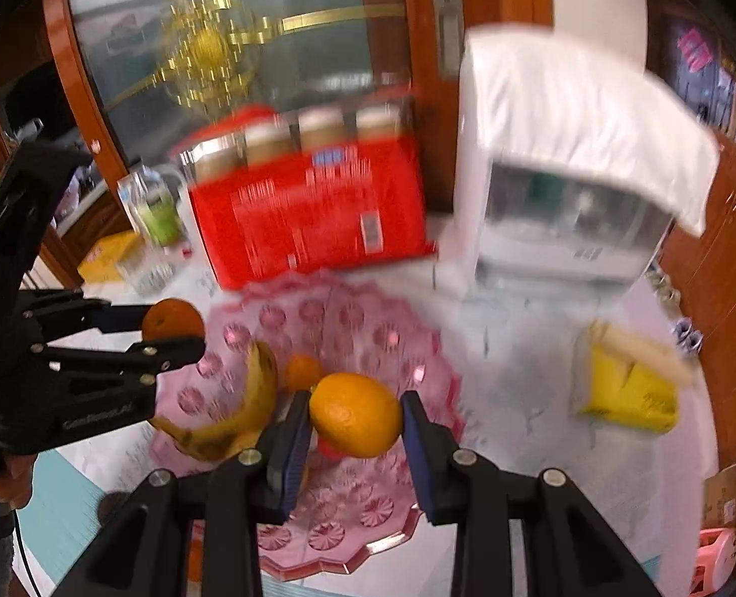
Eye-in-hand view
Q: Relative to the lighter orange at (x=356, y=414), how far back does the surface at (x=571, y=133) sit?
A: 69 mm
Q: Find out if the banana at (x=249, y=410) is farther than 360 mm from the camera
True or false?
A: false
Q: the surface at (x=579, y=197) further from lens than the surface at (x=201, y=86)
True or false?
A: false
Q: What's the depth of the surface at (x=241, y=78) in this frame?
A: 354 mm
Q: Please report the distance between the lens and the surface at (x=327, y=77).
A: 365 mm
